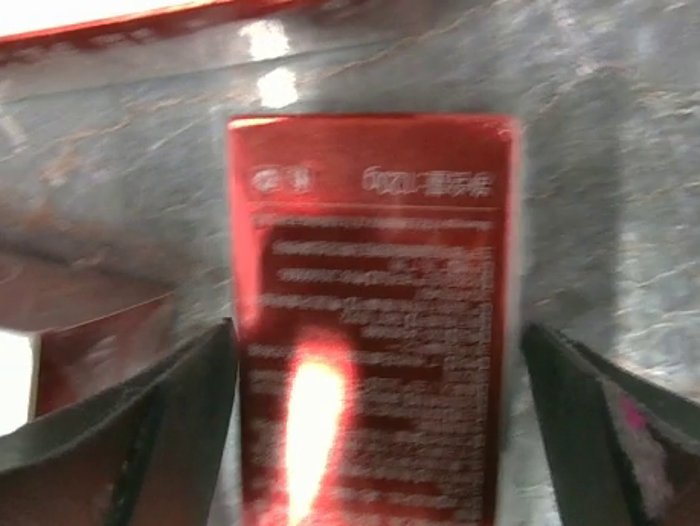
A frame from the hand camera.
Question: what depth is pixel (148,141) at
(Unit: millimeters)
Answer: approx. 164 millimeters

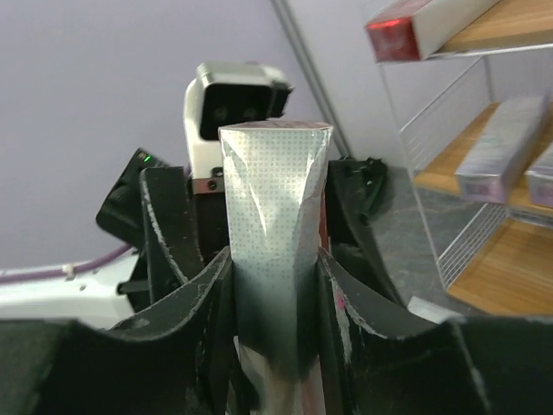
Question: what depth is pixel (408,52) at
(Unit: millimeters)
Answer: approx. 297 millimeters

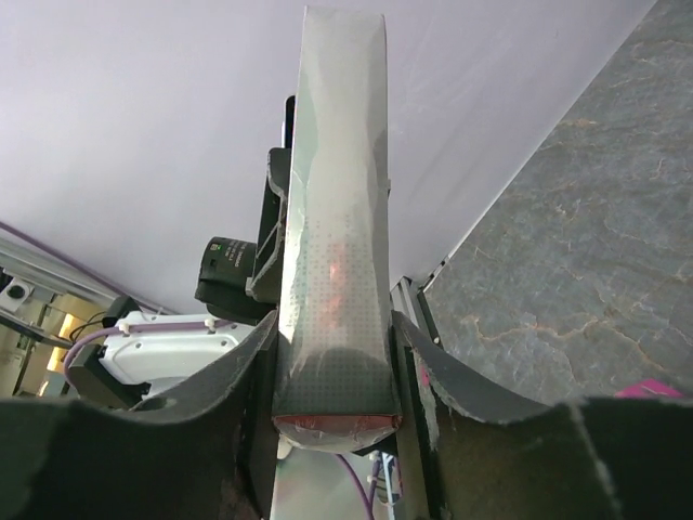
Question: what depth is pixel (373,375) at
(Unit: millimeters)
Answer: approx. 115 millimeters

